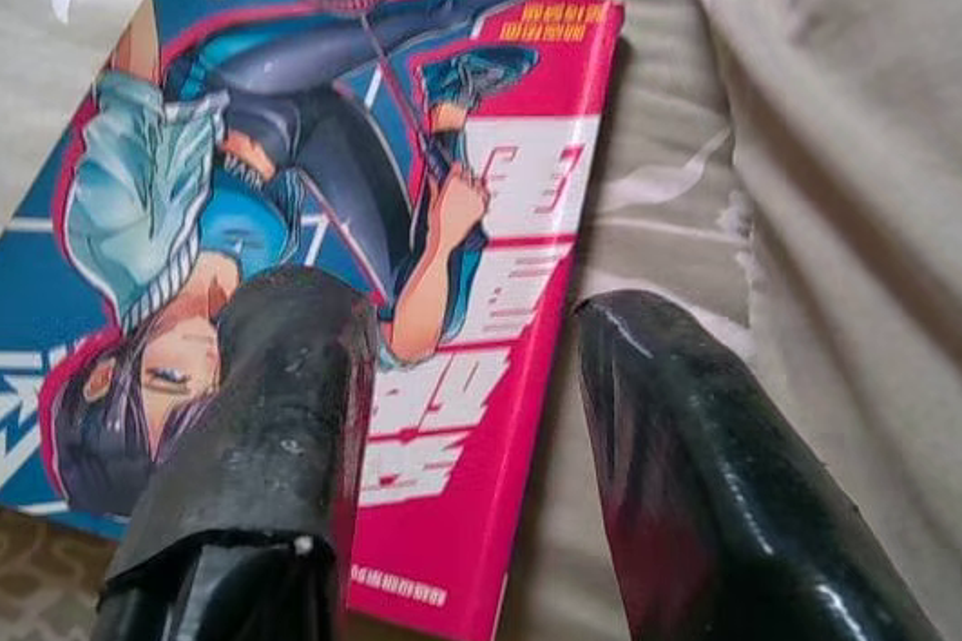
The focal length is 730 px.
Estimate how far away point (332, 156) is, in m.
0.218
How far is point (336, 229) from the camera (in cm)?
20.8
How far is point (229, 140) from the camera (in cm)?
21.4
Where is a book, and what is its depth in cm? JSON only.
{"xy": [368, 107], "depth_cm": 22.8}
